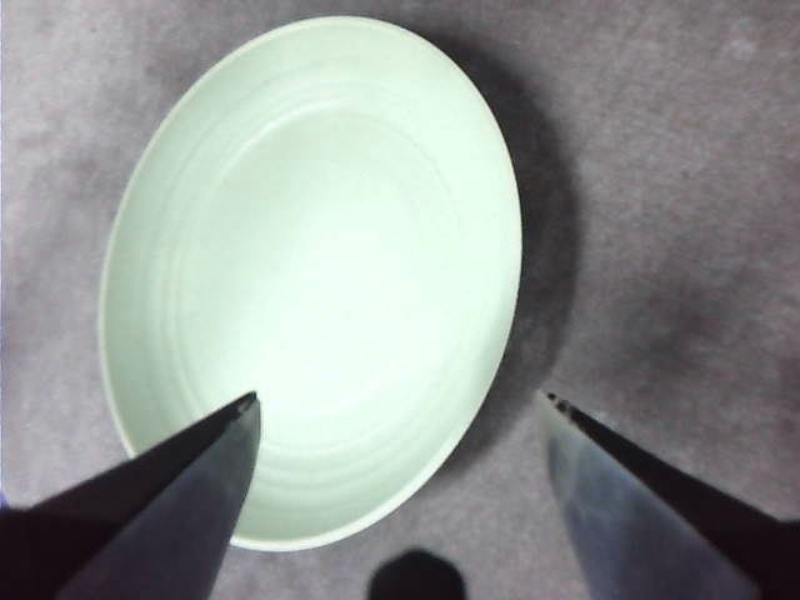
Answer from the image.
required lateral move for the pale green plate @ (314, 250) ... Left
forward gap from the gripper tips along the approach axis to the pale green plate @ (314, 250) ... 11.0 cm
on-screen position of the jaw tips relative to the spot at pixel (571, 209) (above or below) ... Below
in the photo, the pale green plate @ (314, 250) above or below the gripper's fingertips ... Above
